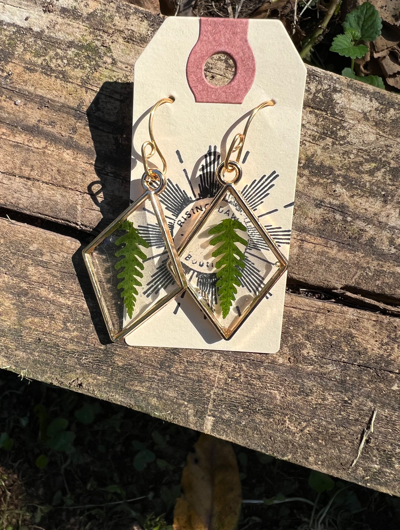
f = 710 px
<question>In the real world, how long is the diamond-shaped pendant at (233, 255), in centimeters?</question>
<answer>4.8</answer>
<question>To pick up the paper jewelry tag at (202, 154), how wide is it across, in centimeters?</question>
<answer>4.5</answer>
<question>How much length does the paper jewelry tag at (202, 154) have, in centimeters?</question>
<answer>9.0</answer>
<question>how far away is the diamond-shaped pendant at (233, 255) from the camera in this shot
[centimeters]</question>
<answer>19.4</answer>
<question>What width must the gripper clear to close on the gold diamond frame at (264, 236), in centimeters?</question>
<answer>3.2</answer>
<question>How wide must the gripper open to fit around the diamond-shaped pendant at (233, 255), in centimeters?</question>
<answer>2.9</answer>
